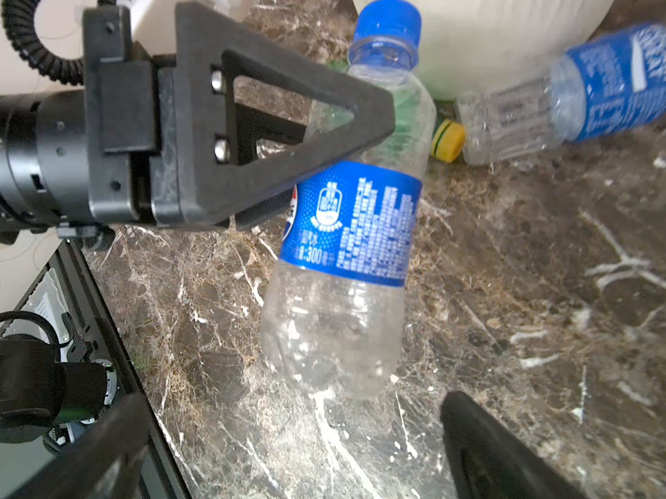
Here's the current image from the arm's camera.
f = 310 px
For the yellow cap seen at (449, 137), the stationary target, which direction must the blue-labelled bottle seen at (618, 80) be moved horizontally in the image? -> left
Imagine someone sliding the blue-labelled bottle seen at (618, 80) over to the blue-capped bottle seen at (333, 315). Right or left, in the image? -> left
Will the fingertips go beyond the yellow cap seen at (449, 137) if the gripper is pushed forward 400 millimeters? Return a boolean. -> True
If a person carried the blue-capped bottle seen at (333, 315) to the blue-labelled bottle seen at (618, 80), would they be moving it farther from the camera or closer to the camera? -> farther
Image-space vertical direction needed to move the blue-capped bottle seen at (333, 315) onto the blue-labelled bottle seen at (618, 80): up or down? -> up
